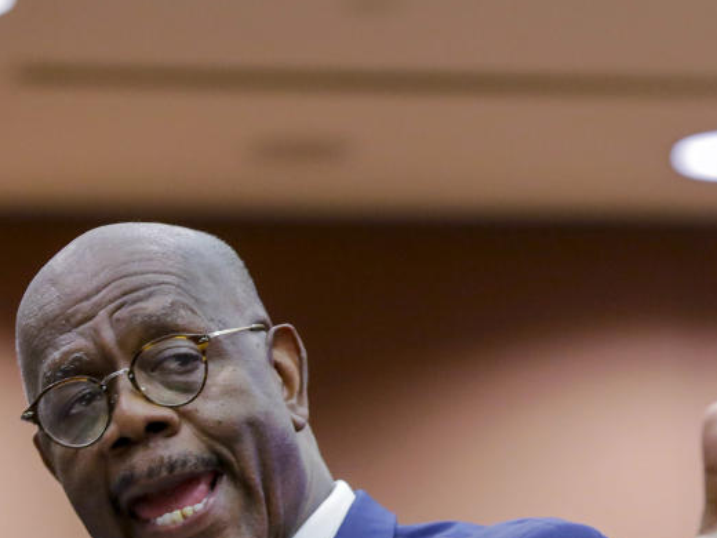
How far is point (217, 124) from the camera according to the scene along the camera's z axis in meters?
9.95

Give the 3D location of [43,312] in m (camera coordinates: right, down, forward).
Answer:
(-0.33, 0.05, 3.77)

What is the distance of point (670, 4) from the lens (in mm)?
8412

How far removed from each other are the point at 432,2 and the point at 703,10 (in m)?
0.65

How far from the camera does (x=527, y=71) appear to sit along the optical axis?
30.1 feet

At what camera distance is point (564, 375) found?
11.6 meters

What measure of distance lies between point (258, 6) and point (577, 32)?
0.84m

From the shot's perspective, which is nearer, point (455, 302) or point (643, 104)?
point (643, 104)

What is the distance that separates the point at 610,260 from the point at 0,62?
10.8 ft

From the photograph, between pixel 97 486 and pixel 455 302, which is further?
pixel 455 302

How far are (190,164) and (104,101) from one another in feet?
3.40

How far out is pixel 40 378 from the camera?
12.3 ft

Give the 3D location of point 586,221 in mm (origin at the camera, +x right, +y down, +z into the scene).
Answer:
(754, -157, 11788)

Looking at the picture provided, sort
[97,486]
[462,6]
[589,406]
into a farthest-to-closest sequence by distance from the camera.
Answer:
[589,406] > [462,6] > [97,486]

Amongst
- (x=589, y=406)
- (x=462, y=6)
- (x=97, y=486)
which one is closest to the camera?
(x=97, y=486)

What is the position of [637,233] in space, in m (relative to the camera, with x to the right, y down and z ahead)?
(0.93, -0.12, 11.88)

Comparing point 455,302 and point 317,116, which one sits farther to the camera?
point 455,302

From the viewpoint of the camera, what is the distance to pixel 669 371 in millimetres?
11702

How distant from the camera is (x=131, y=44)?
8.88 meters

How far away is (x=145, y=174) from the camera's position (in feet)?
35.4

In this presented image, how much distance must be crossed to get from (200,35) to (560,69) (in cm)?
100

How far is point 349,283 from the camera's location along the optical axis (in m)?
11.6

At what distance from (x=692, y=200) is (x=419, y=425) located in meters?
1.14
